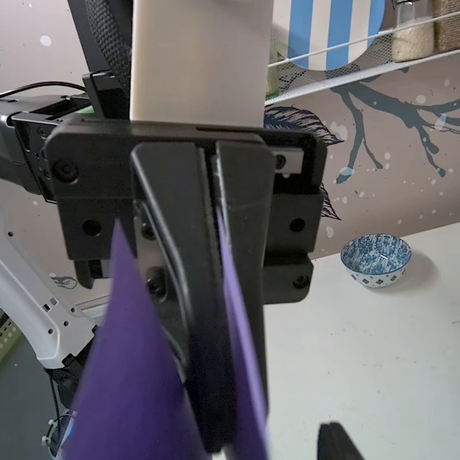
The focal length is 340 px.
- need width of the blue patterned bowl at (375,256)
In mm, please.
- 116mm
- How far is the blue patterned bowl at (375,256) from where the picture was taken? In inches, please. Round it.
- 26in
